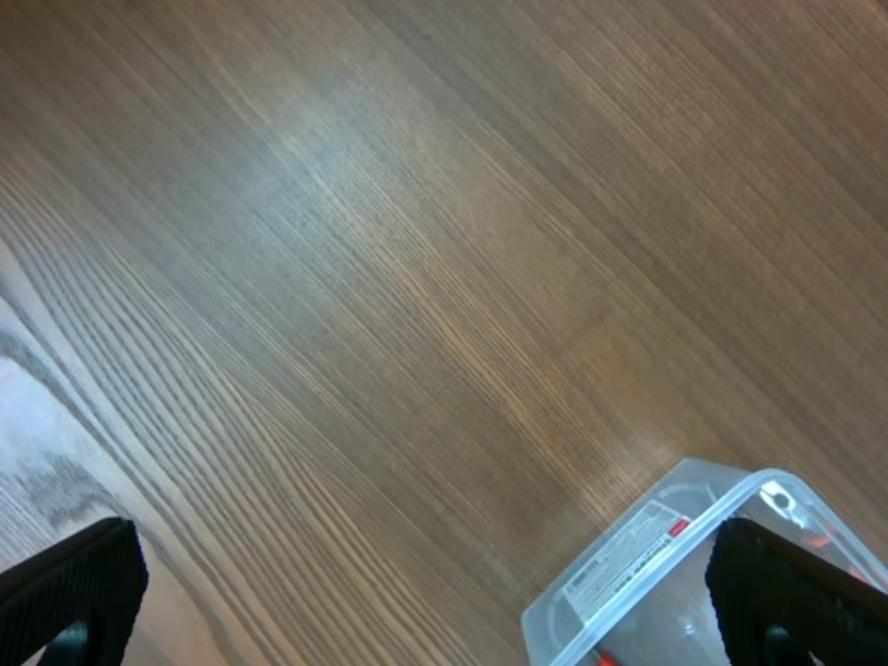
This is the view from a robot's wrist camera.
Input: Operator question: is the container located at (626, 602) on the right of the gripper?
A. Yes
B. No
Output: A. Yes
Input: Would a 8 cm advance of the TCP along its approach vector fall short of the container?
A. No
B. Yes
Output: B. Yes
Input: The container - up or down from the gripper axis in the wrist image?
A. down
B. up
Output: A. down
